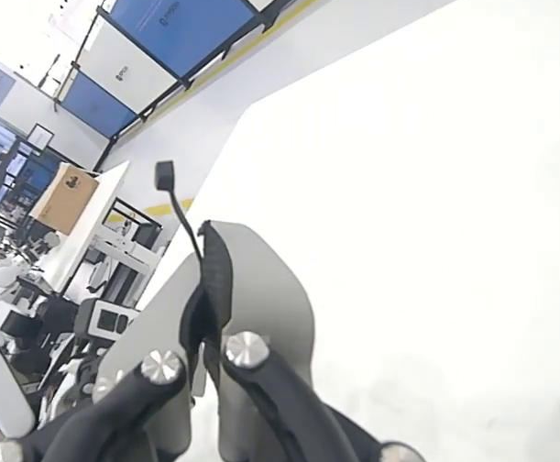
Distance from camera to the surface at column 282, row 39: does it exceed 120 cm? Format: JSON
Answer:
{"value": true}
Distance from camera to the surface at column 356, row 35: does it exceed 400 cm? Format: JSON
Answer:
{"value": false}
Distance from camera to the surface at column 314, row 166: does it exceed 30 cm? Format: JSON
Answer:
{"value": true}
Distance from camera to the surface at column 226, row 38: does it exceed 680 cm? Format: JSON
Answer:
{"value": false}
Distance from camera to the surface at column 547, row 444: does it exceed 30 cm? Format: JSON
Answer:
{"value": false}
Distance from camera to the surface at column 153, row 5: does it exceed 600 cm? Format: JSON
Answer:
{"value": false}
